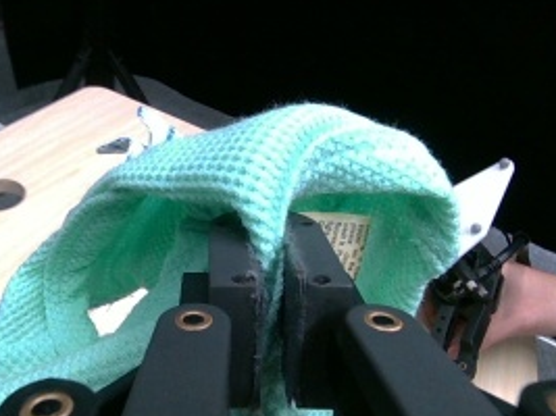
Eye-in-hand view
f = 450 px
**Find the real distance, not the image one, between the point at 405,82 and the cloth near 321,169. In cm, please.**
About 94.3 centimeters.

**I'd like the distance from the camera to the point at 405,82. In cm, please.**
That's 98.0 centimeters.

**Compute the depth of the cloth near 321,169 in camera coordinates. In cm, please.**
10.5 centimeters.

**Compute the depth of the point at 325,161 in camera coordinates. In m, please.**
Roughly 0.105 meters.

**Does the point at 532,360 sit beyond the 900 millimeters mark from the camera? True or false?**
false

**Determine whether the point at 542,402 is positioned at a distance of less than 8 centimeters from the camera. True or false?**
true

